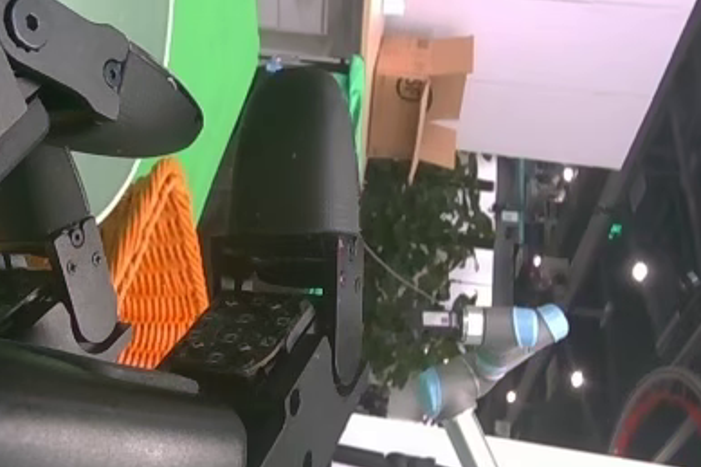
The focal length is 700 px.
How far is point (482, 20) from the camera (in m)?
2.66
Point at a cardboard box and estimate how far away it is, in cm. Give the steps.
Pixel: (420, 71)
Endpoints: (416, 168), (425, 39)
Span in the image = sqrt((425 - 416)^2 + (168 - 39)^2) = 129 px
Real span ≈ 50.2 cm
Depth = focal length * real span / span in the image = 700 * 50.2 / 129 = 272.4 cm
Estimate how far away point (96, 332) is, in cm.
18.7
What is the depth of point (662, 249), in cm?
590.3
